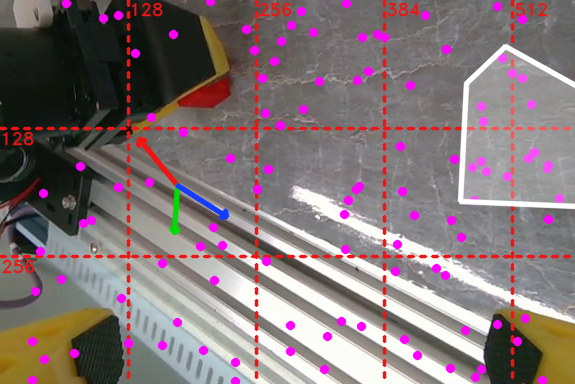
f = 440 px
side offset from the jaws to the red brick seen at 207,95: Left: 6 cm.
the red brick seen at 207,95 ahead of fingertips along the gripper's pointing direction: 22 cm.
